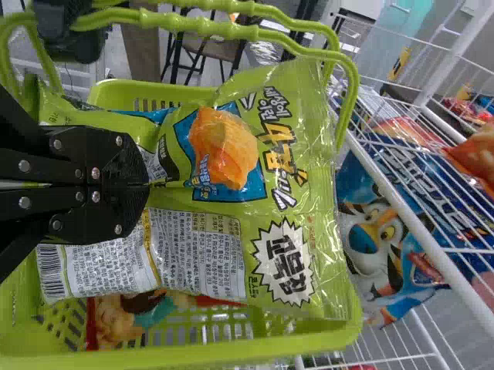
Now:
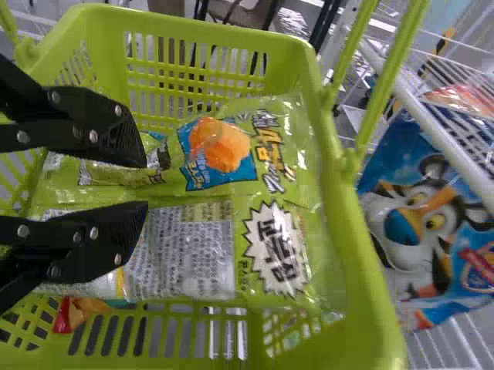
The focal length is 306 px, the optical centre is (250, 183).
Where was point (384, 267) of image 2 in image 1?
[352, 274]
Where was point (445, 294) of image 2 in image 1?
[400, 291]
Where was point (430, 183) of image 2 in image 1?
[382, 200]
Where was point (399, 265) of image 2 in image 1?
[363, 271]
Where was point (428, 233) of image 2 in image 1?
[383, 242]
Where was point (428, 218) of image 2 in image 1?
[382, 230]
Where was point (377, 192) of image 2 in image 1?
[342, 210]
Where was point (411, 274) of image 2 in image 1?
[372, 277]
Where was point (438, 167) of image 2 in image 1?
hidden
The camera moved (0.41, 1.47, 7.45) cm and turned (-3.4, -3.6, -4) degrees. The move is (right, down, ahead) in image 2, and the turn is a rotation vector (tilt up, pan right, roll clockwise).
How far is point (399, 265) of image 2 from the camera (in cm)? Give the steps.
Same point in image 1: (363, 271)
Lens distortion: small
With the camera's turn undone = (363, 271) rotated by (3.4, 3.6, 4) degrees = (377, 262)
Disparity in x = 377 − 399 = -22 px
Pixels from centre = 377 − 250 = 127 px
Depth = (focal length × move right − pixels from centre × move ahead) / disparity = (306 × 0.41 − 127 × 7.45) / (-22) = (125.46 − 946.15) / (-22) = -820.69 / (-22) = 37.3 cm
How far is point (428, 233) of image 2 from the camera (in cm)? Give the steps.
Same point in image 1: (383, 242)
Lens distortion: small
With the camera's turn undone = (383, 242) rotated by (3.4, 3.6, 4) degrees = (401, 235)
Disparity in x = 401 − 428 = -27 px
Pixels from centre = 401 − 250 = 151 px
Depth = (focal length × move right − pixels from centre × move ahead) / disparity = (306 × 0.41 − 151 × 7.45) / (-27) = (125.46 − 1124.95) / (-27) = -999.49 / (-27) = 37.0 cm
